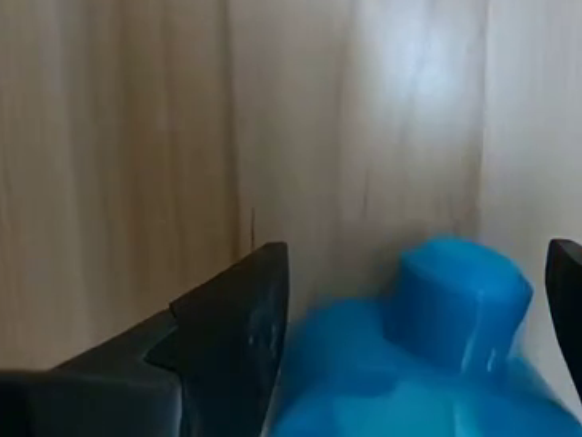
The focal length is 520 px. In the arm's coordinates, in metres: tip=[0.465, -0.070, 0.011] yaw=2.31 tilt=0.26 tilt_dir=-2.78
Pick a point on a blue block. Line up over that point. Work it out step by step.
Blue block: at (429, 343)
Where the gripper would land: (414, 266)
Offset right in the picture ≈ 0.001 m
Offset up in the picture ≈ -0.012 m
Picture right, in the arm's axes = (cos(yaw), sin(yaw)) = (cos(2.31), sin(2.31)) = (-0.674, 0.739)
Picture up, in the arm's axes = (-sin(yaw), cos(yaw)) = (-0.739, -0.674)
Move = offset right × picture right + offset up × picture up = 0.001 × (-0.674, 0.739) + (-0.012) × (-0.739, -0.674) = (0.008, 0.009) m
Target = tip + move = (0.465, -0.070) + (0.008, 0.009) = (0.473, -0.061) m
Distance to move = √(0.008² + 0.009²) = 0.012 m
Lined up before the move (within 0.02 m)? 0.012 < 0.02, so yes
